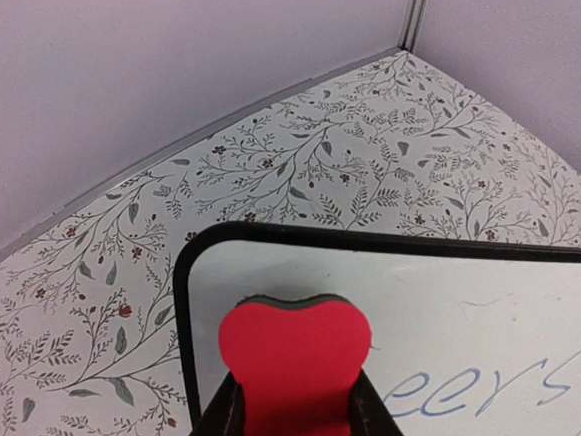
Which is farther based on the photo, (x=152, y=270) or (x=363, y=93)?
(x=363, y=93)

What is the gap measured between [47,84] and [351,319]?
0.410 meters

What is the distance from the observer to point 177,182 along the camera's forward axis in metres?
0.439

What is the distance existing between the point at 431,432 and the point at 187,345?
0.387 ft

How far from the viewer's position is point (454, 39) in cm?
61.2

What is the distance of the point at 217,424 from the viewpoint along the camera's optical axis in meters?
0.067

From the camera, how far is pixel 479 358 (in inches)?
4.60

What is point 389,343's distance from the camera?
0.118 m

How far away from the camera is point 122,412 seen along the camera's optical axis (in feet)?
0.907

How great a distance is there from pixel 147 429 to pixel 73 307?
16.5 cm

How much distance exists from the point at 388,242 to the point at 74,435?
0.365 m

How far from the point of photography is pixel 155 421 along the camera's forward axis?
0.902ft

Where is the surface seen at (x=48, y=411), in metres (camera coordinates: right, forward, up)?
(-0.261, 0.263, -0.210)

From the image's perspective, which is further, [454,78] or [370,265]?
[454,78]

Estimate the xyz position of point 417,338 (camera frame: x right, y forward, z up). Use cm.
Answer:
(4.7, 11.6, -4.5)

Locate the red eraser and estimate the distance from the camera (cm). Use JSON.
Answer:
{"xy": [295, 368], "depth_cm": 7.9}

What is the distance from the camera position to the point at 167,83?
0.419 m

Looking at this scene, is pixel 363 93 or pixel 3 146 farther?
pixel 363 93
